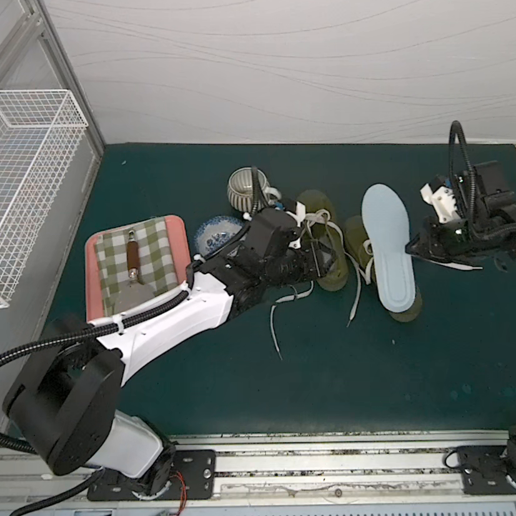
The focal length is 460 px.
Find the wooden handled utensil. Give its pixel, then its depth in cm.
(132, 245), 102.0 cm
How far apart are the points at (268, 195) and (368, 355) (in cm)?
41.6
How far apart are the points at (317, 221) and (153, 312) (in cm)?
54.1
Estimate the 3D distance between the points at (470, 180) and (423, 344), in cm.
39.2
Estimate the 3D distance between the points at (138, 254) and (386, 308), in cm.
55.4
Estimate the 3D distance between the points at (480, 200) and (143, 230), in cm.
73.8
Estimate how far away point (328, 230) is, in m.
0.985
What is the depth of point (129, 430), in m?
0.566
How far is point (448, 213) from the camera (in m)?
0.770
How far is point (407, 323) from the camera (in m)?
0.923
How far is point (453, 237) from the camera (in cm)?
71.4
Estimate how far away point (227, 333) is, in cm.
90.6
